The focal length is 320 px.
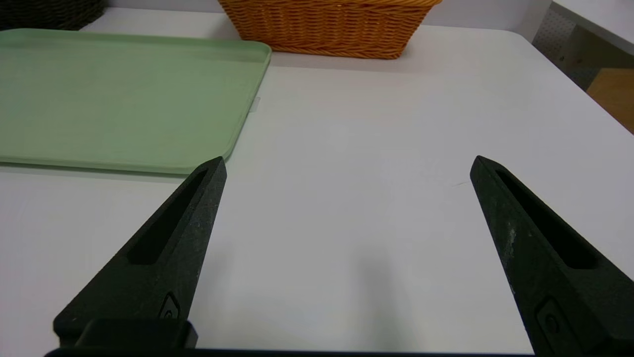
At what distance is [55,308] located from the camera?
0.180 m

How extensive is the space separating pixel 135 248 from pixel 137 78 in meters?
0.364

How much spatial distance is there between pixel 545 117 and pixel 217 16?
504 millimetres

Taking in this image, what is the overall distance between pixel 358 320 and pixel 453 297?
61 mm

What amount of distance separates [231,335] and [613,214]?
291 mm

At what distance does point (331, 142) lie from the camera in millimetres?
299

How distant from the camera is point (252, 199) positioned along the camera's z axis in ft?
0.803

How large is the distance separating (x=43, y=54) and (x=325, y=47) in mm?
359

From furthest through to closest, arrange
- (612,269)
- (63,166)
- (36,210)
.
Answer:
(63,166) > (36,210) > (612,269)

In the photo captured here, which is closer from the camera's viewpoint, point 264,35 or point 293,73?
point 293,73

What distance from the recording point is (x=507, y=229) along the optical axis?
93 mm

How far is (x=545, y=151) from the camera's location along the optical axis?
30.2cm

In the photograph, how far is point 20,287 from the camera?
18.8 centimetres

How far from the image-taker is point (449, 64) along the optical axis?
1.427 ft

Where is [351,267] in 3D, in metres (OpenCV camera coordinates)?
(0.020, 0.056, 0.206)

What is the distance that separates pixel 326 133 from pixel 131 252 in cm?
24.7

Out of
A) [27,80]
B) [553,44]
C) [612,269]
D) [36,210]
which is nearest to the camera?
[612,269]

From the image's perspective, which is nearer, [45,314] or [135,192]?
[45,314]

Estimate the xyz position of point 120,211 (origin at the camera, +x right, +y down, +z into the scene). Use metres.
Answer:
(-0.144, 0.023, 0.231)

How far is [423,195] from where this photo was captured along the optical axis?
0.834 feet

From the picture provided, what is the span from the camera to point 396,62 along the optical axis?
1.414ft

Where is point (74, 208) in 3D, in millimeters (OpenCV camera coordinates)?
(-179, 20, 232)

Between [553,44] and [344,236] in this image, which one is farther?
[553,44]
